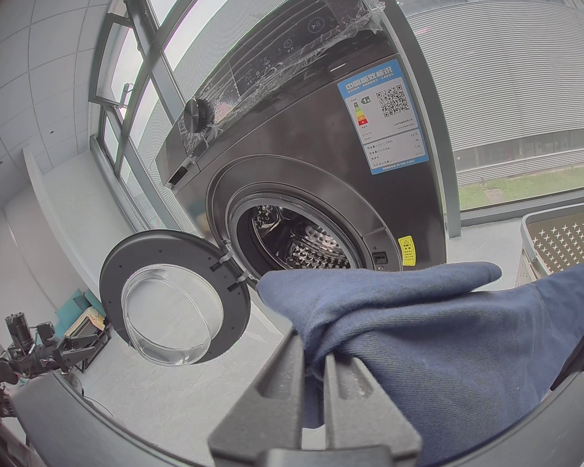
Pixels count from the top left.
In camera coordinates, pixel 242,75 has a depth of 0.20 metres.
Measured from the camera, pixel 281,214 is 0.75 metres away.
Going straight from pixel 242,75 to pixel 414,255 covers 0.34 metres.
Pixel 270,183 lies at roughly 0.30 metres from the camera.
